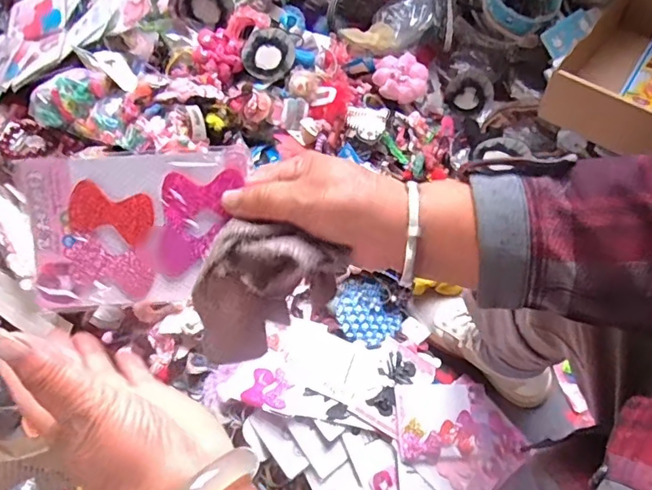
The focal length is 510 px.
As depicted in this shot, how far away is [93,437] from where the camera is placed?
0.23 meters

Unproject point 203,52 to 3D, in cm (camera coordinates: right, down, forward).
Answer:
(-21.2, -33.3, 88.4)

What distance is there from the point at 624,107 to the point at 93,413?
726 mm

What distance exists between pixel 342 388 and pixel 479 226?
47.4cm

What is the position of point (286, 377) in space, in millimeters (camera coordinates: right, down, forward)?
(-55, 184, 709)

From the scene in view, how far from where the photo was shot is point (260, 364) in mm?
715

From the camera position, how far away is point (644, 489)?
0.750 ft

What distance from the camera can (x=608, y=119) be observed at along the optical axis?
27.81 inches

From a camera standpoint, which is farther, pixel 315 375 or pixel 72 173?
pixel 315 375

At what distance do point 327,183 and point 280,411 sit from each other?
0.46 meters

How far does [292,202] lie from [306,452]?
489mm

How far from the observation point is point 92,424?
0.768 ft

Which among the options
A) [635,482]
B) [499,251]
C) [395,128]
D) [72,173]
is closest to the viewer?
[635,482]

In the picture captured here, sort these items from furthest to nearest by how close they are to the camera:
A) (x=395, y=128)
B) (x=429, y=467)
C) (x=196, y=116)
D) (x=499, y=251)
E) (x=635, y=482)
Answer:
(x=395, y=128)
(x=196, y=116)
(x=429, y=467)
(x=499, y=251)
(x=635, y=482)

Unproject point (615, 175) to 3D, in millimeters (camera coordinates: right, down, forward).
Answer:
(170, -41, 300)

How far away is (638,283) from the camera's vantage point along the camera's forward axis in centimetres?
28.7

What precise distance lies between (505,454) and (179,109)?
0.73 meters

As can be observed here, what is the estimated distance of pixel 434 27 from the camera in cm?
100.8

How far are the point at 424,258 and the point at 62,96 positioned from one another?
0.74 metres

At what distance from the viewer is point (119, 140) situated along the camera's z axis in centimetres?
83.1

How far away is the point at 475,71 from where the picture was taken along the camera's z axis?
3.322 ft

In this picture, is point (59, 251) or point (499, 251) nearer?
point (499, 251)

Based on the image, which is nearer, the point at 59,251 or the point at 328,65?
the point at 59,251
